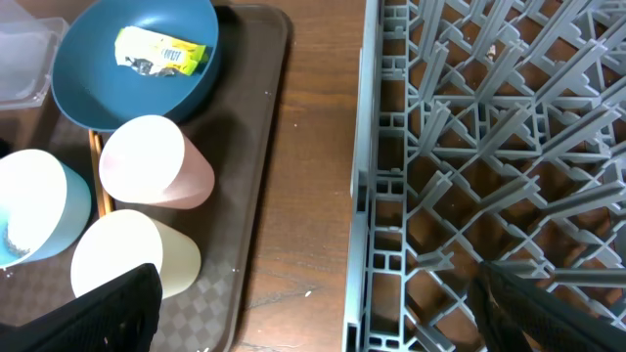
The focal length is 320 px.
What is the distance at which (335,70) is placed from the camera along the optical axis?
35.5 cm

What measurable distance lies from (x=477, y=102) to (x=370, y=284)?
0.646 ft

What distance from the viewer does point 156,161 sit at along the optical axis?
261 millimetres

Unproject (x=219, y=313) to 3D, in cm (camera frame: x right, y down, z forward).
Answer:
(-8.5, 13.0, 29.6)

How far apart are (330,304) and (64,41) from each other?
0.416 metres

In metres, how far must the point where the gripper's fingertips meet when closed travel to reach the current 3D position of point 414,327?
0.203

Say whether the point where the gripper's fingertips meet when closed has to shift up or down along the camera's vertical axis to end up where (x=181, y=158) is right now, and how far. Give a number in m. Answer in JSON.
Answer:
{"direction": "up", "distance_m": 0.047}

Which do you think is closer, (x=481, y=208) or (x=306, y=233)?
(x=481, y=208)

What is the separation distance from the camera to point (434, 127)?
0.818ft

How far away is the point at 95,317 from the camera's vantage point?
0.070 metres

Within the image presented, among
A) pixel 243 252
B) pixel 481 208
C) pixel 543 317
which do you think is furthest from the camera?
pixel 243 252

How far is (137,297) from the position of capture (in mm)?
85

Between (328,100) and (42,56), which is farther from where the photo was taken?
(42,56)

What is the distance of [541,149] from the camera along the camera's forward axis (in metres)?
0.277

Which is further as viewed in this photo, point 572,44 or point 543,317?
point 572,44

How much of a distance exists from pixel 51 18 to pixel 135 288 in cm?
55.1

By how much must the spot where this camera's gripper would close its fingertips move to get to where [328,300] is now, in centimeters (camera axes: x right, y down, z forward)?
(1.7, 7.9, 19.2)

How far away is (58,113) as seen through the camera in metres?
0.397

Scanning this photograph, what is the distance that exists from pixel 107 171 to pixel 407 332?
0.281 meters

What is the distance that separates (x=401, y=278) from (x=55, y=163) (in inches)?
14.03

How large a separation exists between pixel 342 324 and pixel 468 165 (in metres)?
0.180

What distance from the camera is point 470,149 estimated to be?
288 mm

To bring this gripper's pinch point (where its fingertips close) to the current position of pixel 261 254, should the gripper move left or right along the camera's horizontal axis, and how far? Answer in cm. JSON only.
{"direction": "left", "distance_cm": 4.7}

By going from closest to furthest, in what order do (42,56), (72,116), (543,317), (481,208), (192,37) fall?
(543,317)
(481,208)
(72,116)
(192,37)
(42,56)

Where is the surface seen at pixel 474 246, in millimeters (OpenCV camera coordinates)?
(144, 63, 276)

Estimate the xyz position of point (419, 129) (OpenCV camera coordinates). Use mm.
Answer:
(106, -44, 309)

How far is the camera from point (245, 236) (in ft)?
1.026
